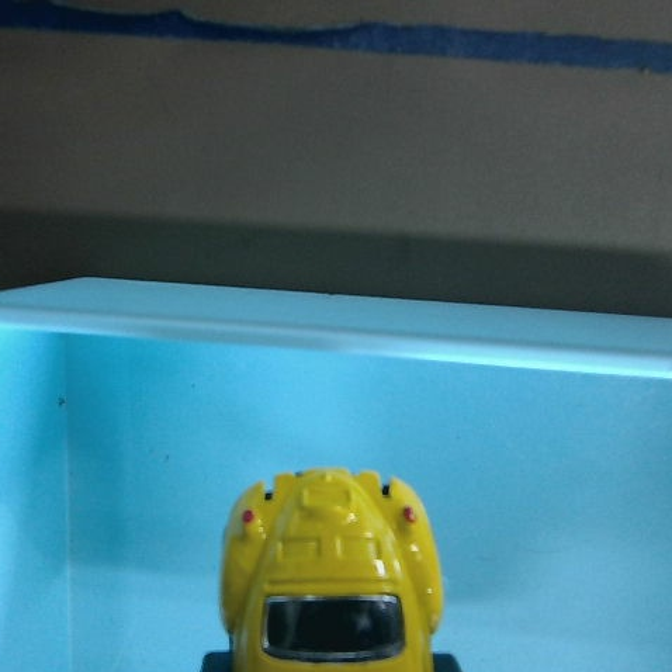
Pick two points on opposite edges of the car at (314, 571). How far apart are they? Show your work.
Physical span ~ 4.6 cm
Opposite edges: (221, 571), (440, 571)
Apparent span = 440 - 221 = 219 px
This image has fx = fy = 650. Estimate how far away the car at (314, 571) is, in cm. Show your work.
Distance from the camera = focal length * physical span / apparent span = 650 * 4.6 / 219 = 13.7 cm
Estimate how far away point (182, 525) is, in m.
0.274
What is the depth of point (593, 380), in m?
0.243
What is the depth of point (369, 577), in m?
0.126
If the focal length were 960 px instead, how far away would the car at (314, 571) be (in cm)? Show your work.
Distance from the camera = focal length * physical span / apparent span = 960 * 4.6 / 219 = 20.2 cm
